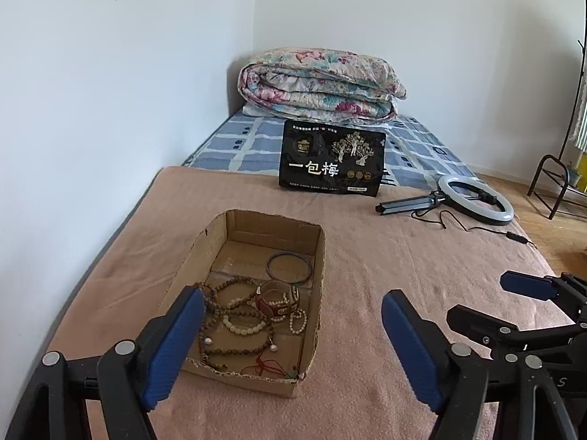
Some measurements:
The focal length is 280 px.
The breadth of the black printed pouch is about 0.148 metres.
From the camera's viewpoint, the farther of the small green pendant and the black printed pouch is the black printed pouch.
The real-world distance between the folded floral quilt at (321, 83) and the black printed pouch at (331, 162) is approximately 0.677 metres.
At its longest, the black printed pouch measures roughly 0.236 metres.
